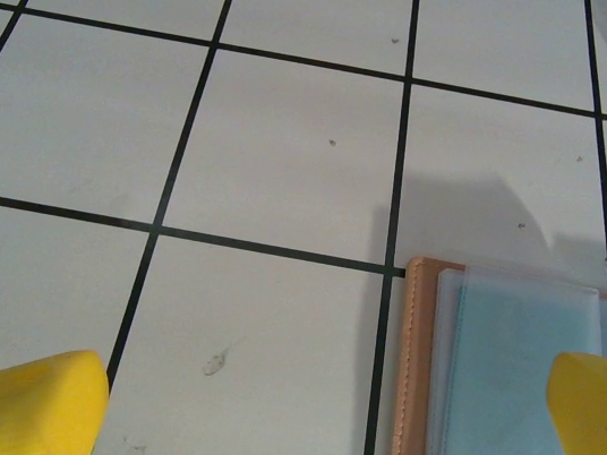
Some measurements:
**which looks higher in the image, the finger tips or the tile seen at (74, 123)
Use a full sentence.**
In the image, the tile seen at (74, 123) appears higher than the finger tips.

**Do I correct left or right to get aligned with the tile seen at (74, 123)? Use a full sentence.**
To grasp the tile seen at (74, 123), the jaws have to slide left.

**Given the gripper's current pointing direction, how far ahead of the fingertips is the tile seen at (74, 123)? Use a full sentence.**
Projected onto the approach axis, the distance from the fingertips to the tile seen at (74, 123) comes to 13.0 cm.

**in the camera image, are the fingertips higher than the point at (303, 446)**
Yes.

